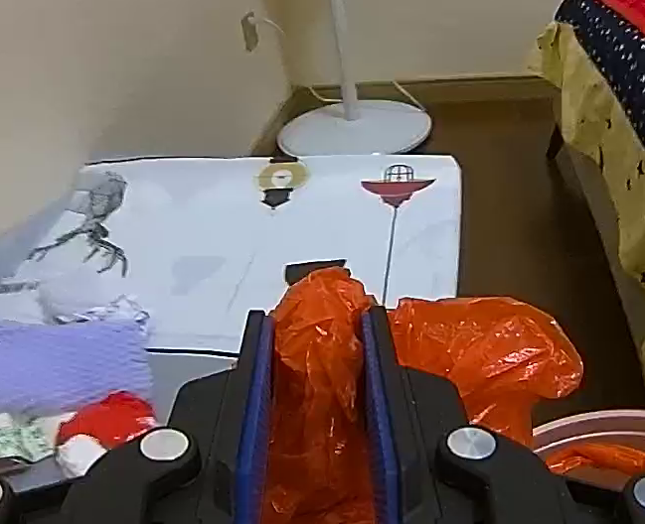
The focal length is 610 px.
- depth to the point at 379,228: 23.1 inches.
- the point at 333,172 vs the point at 376,88 farther: The point at 376,88.
- camera range to the point at 298,21: 63.6 inches.
- camera range to the point at 550,297: 39.6 inches.
- real distance the point at 466,161 to the point at 376,88: 16.7 inches.
- the point at 466,161 depth (from camera): 55.3 inches.
- the point at 618,118 depth: 27.6 inches.
